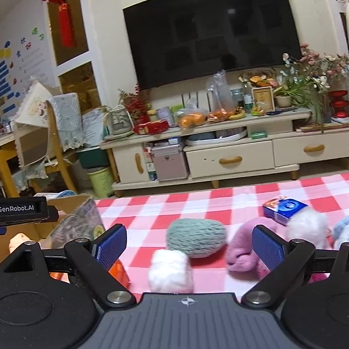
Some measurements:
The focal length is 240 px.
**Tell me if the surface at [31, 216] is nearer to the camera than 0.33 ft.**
nope

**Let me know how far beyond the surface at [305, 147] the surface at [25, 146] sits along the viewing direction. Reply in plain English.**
Relative to the camera, the surface at [25, 146] is deeper than the surface at [305, 147] by 0.9 ft.

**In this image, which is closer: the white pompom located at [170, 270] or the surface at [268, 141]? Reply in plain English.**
Of the white pompom located at [170, 270] and the surface at [268, 141], the one in front from the camera's view is the white pompom located at [170, 270].

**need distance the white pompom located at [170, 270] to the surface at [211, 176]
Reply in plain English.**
Measured point to point, the white pompom located at [170, 270] and the surface at [211, 176] are 4.0 ft apart.

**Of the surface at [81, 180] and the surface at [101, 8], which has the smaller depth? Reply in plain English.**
Looking at the surface at [81, 180] and the surface at [101, 8], the camera sits closer to the surface at [101, 8].

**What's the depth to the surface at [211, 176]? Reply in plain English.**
In this image, the depth of the surface at [211, 176] is roughly 4.8 ft.

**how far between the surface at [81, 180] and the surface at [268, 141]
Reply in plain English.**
distance from the surface at [81, 180] to the surface at [268, 141] is roughly 5.3 ft

